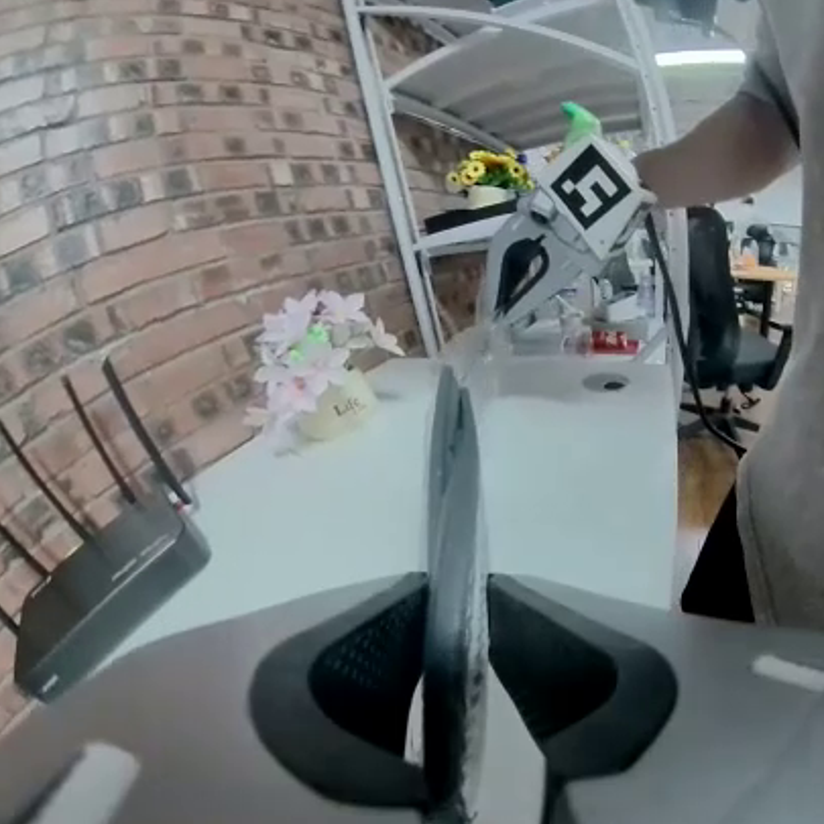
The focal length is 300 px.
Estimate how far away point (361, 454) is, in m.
0.375
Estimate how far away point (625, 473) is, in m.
0.253
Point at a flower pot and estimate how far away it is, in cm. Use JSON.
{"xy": [346, 405], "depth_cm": 42.5}
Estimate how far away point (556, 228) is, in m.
0.242
